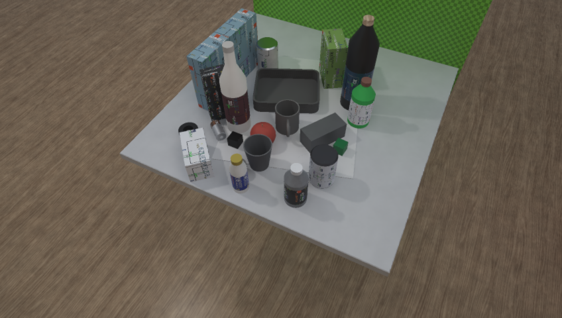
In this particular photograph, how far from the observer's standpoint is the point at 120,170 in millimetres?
2126

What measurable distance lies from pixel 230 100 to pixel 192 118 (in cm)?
21.6

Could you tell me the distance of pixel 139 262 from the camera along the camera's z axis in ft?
5.882

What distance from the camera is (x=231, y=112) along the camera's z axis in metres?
1.128

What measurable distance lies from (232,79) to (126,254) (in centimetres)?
119.0

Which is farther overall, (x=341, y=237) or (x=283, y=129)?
(x=283, y=129)

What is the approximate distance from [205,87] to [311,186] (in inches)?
16.66

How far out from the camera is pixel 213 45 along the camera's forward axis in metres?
1.145

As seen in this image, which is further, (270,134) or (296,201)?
(270,134)

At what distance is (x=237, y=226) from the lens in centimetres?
190.3

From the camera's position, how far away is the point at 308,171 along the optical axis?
1.105m

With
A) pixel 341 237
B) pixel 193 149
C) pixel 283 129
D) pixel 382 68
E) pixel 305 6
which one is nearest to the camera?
pixel 341 237

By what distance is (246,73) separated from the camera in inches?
53.45

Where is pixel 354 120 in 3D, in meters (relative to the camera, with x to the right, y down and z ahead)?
(0.227, -0.120, 1.186)

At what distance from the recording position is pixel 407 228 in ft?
6.187

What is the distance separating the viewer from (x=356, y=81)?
45.49 inches

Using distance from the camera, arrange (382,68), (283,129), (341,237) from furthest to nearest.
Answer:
(382,68)
(283,129)
(341,237)

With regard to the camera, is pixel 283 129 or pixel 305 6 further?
pixel 305 6

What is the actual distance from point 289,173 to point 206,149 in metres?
0.260

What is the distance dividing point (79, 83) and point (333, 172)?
2.238 meters

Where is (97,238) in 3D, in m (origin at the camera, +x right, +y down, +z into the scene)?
(-0.898, 0.388, 1.871)

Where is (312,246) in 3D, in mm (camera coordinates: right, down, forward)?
(151, 418, 1833)

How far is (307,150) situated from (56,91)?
214.8 centimetres
